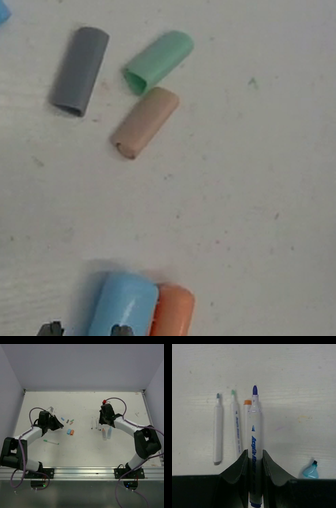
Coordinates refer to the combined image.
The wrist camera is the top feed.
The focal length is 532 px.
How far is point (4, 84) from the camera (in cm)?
18.1
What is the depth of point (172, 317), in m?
0.219
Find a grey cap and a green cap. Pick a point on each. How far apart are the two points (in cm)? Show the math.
Grey cap: pixel (81, 71), depth ≈ 18.8 cm
Green cap: pixel (157, 59), depth ≈ 20.7 cm
Gap in the image plane ≈ 3.0 cm
Depth gap = 20.7 − 18.8 = 1.9 cm
Distance = √(gap in the image plane² + depth gap²) = √(3.0² + 1.9²) = 3.6 cm
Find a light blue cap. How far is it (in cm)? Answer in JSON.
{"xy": [117, 310], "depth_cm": 20.5}
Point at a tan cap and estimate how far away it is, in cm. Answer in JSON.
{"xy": [144, 122], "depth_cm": 20.8}
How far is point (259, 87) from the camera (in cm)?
25.5
